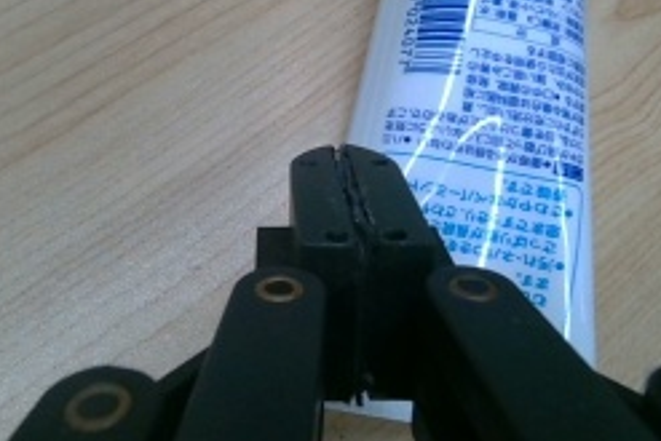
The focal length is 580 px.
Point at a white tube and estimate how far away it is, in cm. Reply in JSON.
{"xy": [472, 108], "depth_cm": 11.3}
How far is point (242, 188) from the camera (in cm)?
12.9
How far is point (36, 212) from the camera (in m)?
0.124
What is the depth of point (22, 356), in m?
0.113
